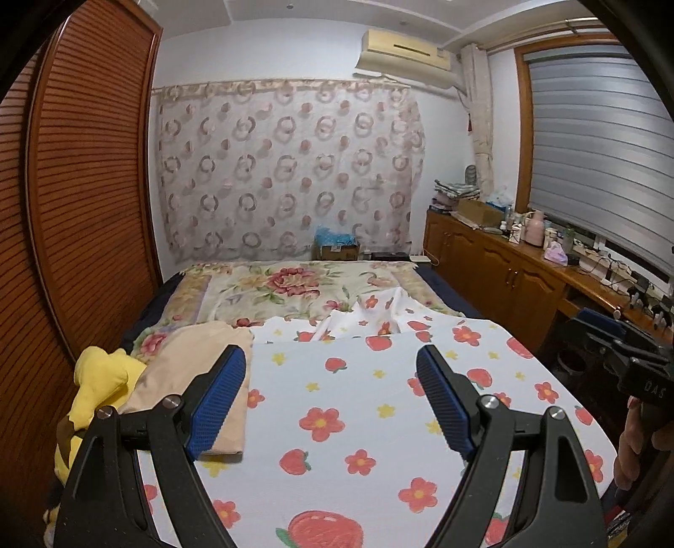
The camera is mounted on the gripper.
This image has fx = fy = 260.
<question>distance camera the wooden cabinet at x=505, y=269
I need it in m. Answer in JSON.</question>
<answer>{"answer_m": 1.31}</answer>
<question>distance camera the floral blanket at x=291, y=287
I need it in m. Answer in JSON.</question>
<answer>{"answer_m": 1.21}</answer>
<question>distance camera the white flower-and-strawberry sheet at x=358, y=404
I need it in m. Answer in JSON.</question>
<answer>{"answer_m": 0.32}</answer>
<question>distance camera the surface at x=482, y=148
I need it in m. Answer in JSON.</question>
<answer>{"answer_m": 1.66}</answer>
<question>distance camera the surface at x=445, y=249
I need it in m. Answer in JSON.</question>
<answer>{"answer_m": 1.96}</answer>
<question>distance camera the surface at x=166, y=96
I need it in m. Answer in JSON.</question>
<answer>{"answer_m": 1.36}</answer>
